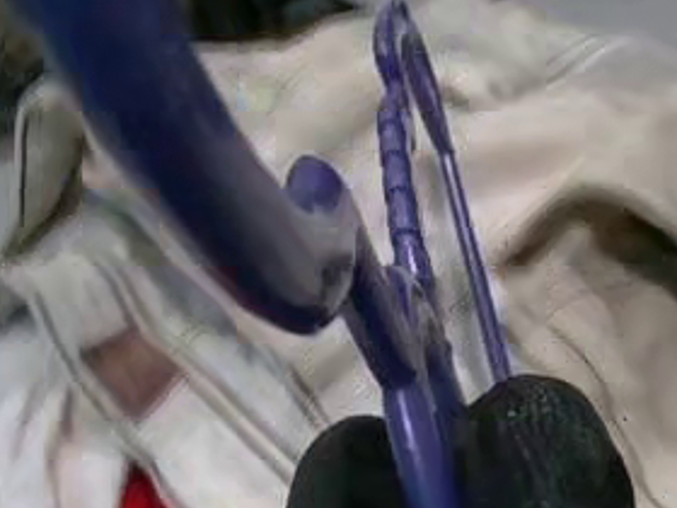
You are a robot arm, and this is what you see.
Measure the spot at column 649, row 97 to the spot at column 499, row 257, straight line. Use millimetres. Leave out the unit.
107
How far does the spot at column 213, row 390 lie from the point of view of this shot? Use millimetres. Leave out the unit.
285
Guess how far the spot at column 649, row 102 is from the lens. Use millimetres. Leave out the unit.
314
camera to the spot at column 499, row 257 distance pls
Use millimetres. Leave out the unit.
257
